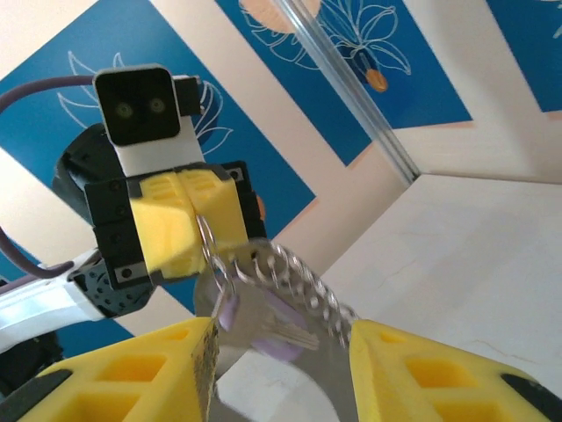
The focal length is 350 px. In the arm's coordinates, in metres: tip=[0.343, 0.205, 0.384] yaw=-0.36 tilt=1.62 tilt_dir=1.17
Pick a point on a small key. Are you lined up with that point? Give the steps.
Small key: pixel (263, 318)
Where the gripper would land, going straight down: below the picture
Gap right in the picture ≈ -0.022 m
Gap up in the picture ≈ 0.036 m
Picture right, in the arm's axes = (cos(yaw), sin(yaw)) = (cos(-0.36), sin(-0.36)) = (0.936, -0.352)
Picture up, in the arm's axes = (-sin(yaw), cos(yaw)) = (0.352, 0.936)
Move = gap right × picture right + gap up × picture up = -0.022 × (0.936, -0.352) + 0.036 × (0.352, 0.936) = (-0.008, 0.041) m
Target = tip + move = (0.343, 0.205) + (-0.008, 0.041) = (0.335, 0.246) m
Length of the move = √((-0.008)² + 0.041²) = 0.042 m
Lined up (within 0.02 m)? 0.042 ≥ 0.02, so no
